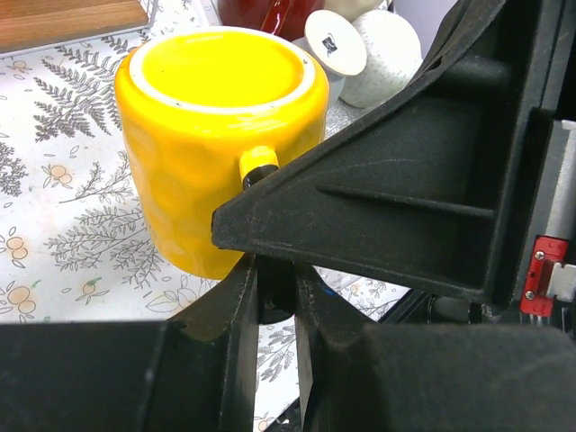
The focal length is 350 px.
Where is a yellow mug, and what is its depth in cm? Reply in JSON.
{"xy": [194, 107], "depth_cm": 11.5}
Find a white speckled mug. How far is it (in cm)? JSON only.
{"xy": [391, 40], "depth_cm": 36.6}
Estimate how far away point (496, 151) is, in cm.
9.6
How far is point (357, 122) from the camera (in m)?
0.103
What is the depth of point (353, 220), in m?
0.107
